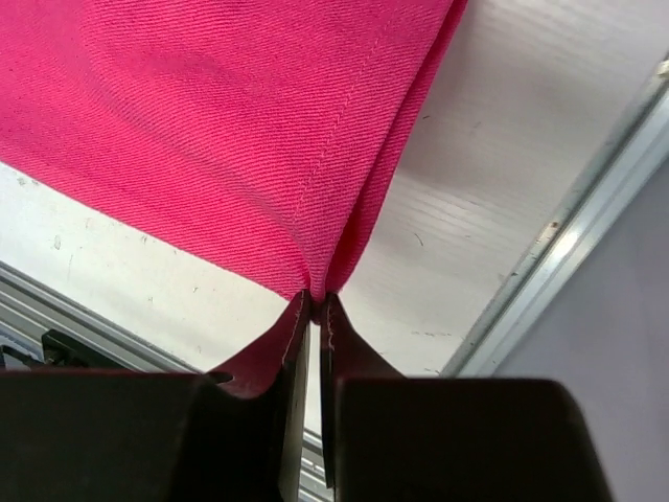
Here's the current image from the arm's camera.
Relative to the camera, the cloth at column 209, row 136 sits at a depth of 16.5 centimeters.
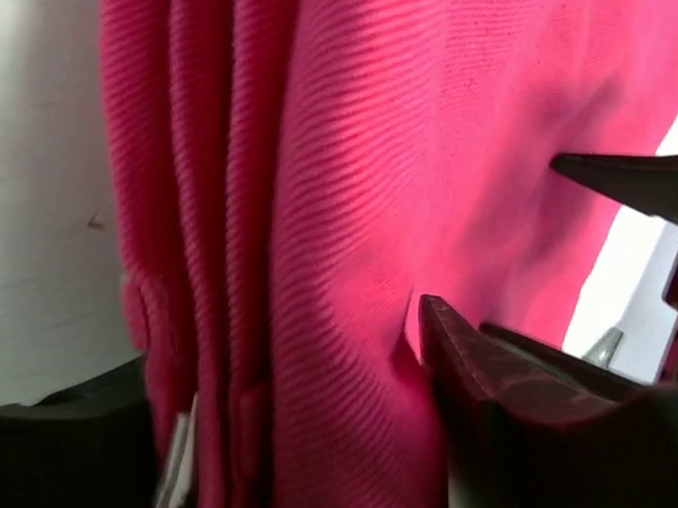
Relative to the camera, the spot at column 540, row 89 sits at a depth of 18.3 centimeters.
